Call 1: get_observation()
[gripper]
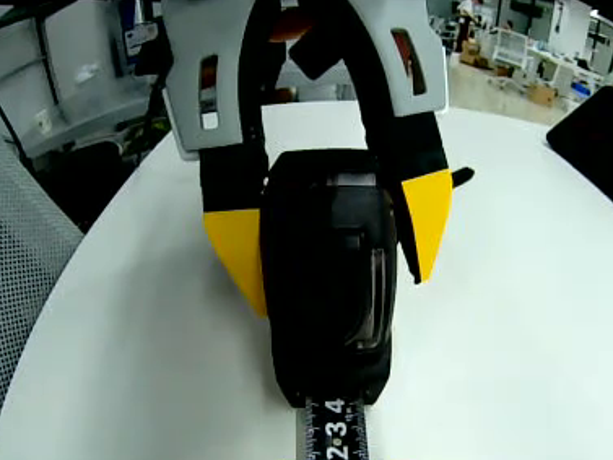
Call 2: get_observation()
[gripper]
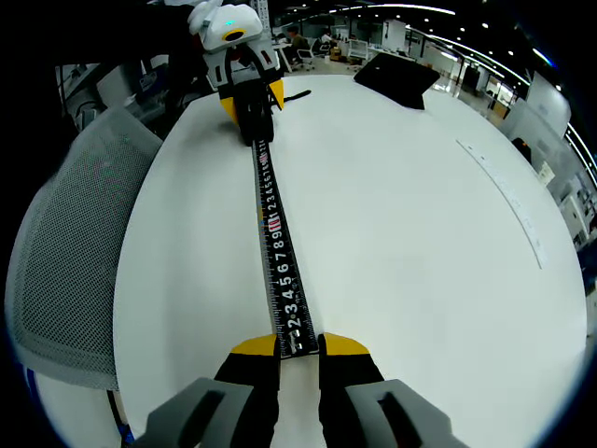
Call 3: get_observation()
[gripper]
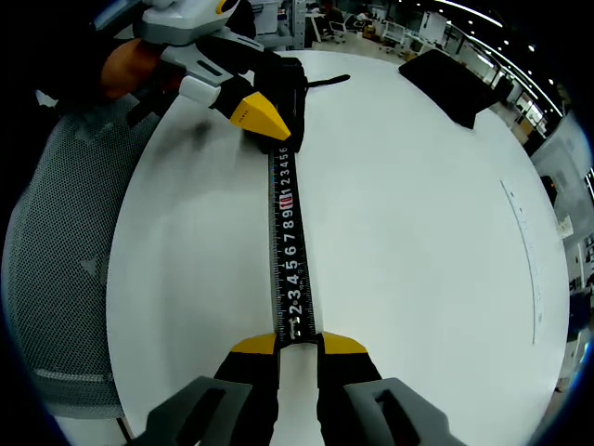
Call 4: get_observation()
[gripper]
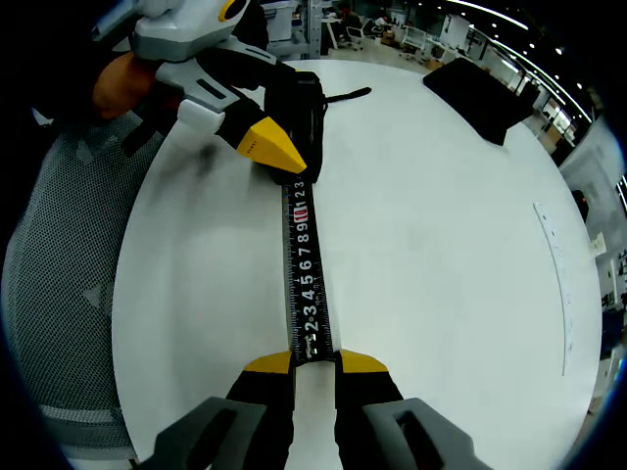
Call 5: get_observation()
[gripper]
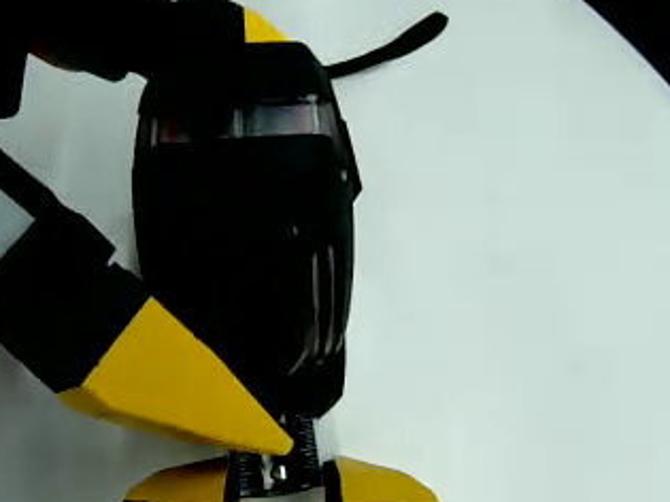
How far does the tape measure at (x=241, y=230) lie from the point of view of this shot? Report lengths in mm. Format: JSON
{"answer_mm": 83}

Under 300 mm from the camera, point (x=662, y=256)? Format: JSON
{"answer": true}

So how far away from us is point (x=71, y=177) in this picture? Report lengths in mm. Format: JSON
{"answer_mm": 183}

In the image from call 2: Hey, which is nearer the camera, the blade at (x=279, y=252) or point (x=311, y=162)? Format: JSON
{"answer": "blade at (x=279, y=252)"}

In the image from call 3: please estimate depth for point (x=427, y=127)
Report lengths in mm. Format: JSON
{"answer_mm": 211}

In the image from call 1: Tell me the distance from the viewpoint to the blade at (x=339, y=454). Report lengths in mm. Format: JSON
{"answer_mm": 105}

